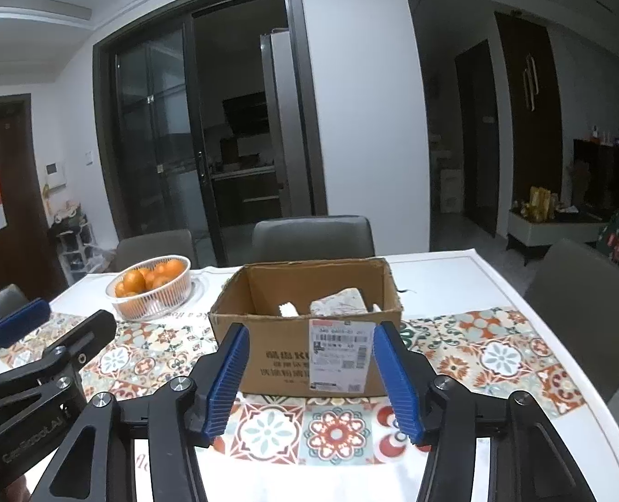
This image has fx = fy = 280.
Find the distance between the open cardboard box @ [307, 351] and the camera. In cm, please. Round it.
32 centimetres

Distance of the point at [547, 289] from the lens in cm? Round it.
46 centimetres

depth of the point at [195, 232]
In cm, please. Round it.
183 centimetres

